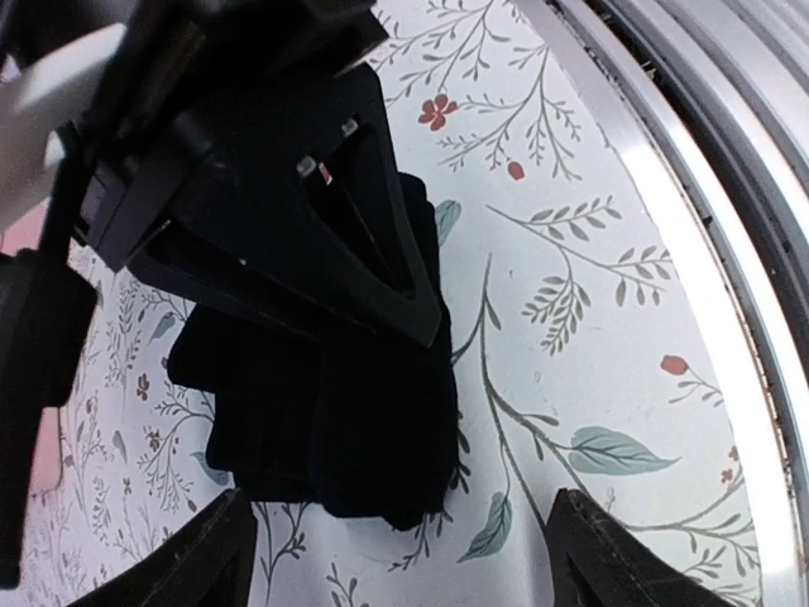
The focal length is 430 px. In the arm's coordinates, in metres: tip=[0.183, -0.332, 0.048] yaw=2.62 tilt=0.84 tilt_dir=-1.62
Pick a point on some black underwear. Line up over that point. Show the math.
Black underwear: pixel (326, 424)
Spot straight below the gripper: (447, 496)
Error right in the picture ≈ -0.025 m
Error up in the picture ≈ 0.022 m
Picture right, in the arm's axes = (cos(yaw), sin(yaw)) = (cos(2.62), sin(2.62)) = (-0.867, 0.498)
Picture up, in the arm's axes = (-sin(yaw), cos(yaw)) = (-0.498, -0.867)
Move = error right · picture right + error up · picture up = -0.025 · (-0.867, 0.498) + 0.022 · (-0.498, -0.867) = (0.011, -0.032) m
New position = tip + move = (0.183, -0.332) + (0.011, -0.032) = (0.194, -0.364) m
Distance to move = √(0.011² + (-0.032)²) = 0.034 m
Lined up before the move (within 0.02 m)? 0.034 ≥ 0.02, so no
